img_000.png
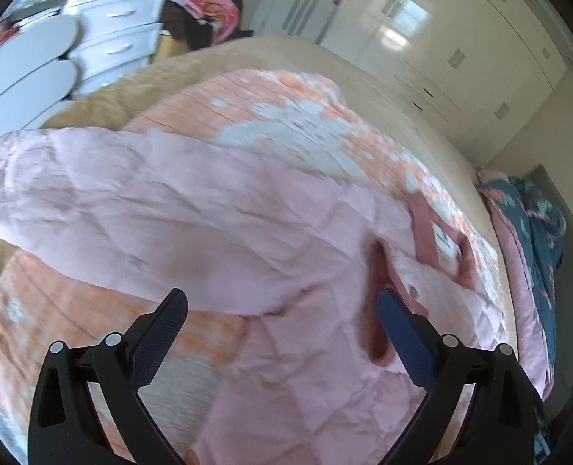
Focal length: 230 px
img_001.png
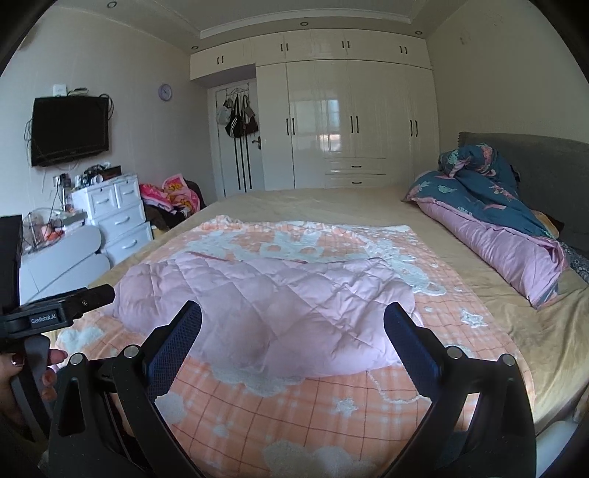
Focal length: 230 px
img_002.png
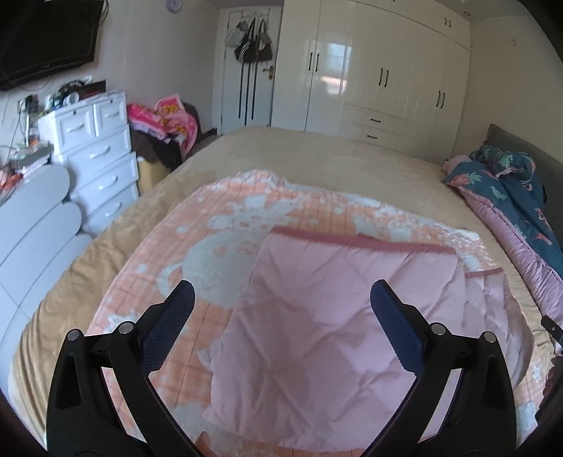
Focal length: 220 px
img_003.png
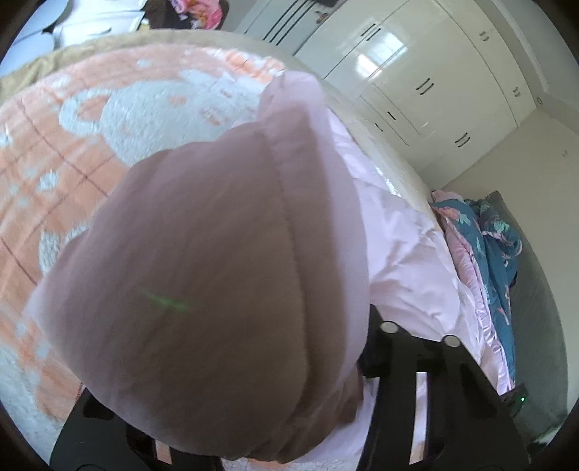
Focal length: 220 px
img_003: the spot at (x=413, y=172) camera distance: 52.2 in
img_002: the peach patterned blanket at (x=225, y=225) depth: 18.7 in
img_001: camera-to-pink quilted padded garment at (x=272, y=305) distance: 13.2 in
